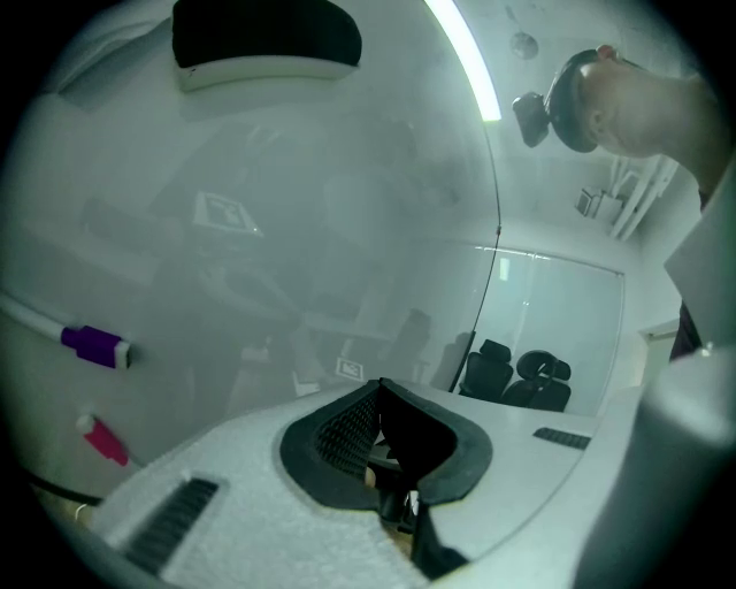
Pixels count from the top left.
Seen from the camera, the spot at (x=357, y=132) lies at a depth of 10.6 centimeters.
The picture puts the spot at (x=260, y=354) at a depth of 9.9 centimeters.
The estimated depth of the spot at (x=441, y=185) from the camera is 21.5 centimeters.
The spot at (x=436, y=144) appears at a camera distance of 18.5 centimeters.
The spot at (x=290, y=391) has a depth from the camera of 12.1 centimeters.
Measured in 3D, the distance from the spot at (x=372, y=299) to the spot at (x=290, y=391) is 10.8 centimeters.
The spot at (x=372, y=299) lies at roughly 16.7 centimeters from the camera.
